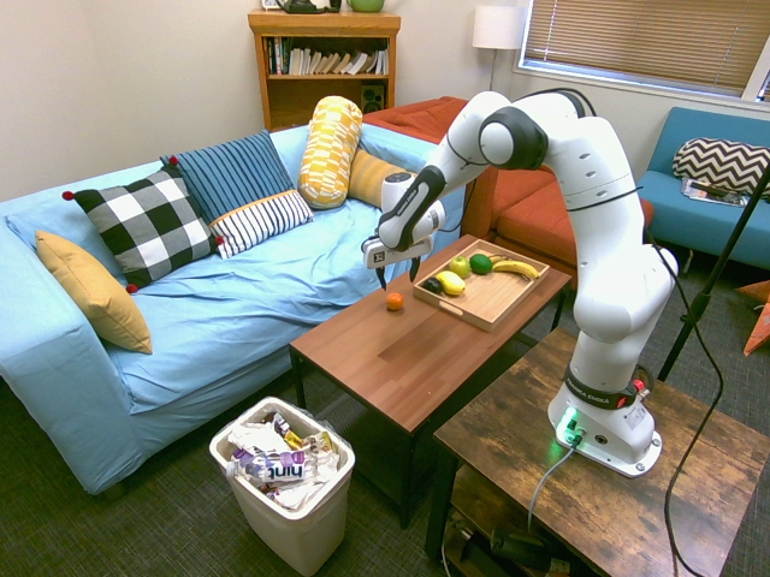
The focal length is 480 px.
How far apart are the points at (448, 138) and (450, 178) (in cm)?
7.7
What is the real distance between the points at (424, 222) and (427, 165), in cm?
16.9
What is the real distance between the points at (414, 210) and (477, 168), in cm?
16.1
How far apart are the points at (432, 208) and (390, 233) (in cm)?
12.7
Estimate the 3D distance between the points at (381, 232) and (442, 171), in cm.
22.1
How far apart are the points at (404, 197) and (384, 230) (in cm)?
10.4
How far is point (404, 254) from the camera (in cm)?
131.8
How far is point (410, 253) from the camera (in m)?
1.324
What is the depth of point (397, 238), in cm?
109.6
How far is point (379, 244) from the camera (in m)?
1.268
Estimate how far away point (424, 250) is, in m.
1.337
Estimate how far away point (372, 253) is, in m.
1.272
